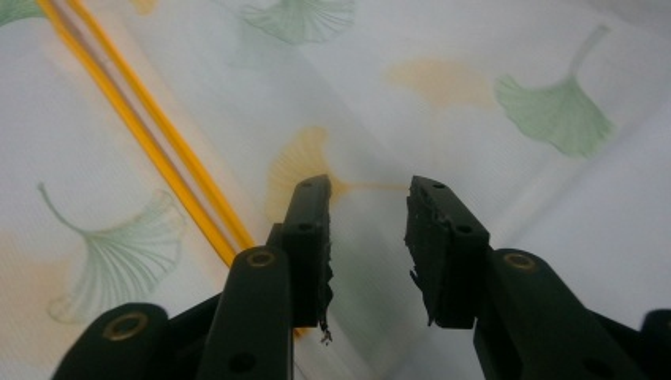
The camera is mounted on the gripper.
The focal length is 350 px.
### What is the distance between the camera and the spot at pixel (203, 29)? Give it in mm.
174

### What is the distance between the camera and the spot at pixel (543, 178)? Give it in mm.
162

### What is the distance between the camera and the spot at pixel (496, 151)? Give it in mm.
165

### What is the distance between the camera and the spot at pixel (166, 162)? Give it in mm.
150

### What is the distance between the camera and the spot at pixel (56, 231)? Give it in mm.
137

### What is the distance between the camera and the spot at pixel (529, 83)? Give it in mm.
180

